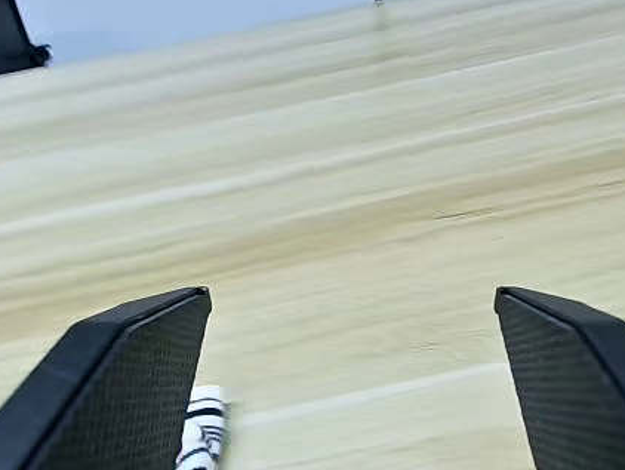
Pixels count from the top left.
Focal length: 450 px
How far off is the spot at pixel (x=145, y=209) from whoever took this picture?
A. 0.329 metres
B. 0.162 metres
A
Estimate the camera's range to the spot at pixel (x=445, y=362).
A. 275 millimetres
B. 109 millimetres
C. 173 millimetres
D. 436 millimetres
C
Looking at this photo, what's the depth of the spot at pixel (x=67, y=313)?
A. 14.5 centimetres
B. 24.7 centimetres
B
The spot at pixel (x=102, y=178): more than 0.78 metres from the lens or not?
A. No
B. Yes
A
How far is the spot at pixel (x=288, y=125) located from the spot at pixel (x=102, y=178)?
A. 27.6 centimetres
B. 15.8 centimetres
B
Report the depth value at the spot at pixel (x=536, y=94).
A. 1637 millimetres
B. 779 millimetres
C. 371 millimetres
C
